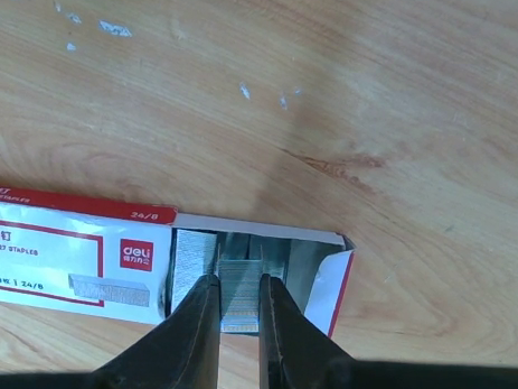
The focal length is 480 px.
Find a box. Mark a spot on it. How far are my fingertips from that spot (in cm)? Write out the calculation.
Where the fingertips would meet: at (217, 290), depth ~ 14.9 cm
Box: at (101, 257), depth ~ 14.6 cm
Forward = object depth - fingertip depth = 14.6 - 14.9 = -0.3 cm
Right of the fingertips ~ -3.5 cm
Down from the fingertips ~ -1.0 cm
Total distance = sqrt(forward**2 + right**2 + down**2) = sqrt((-0.3)**2 + (-3.5)**2 + (-1.0)**2) = 3.7 cm
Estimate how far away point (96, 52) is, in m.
0.130
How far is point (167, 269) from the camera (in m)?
0.148
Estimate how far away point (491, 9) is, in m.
0.116
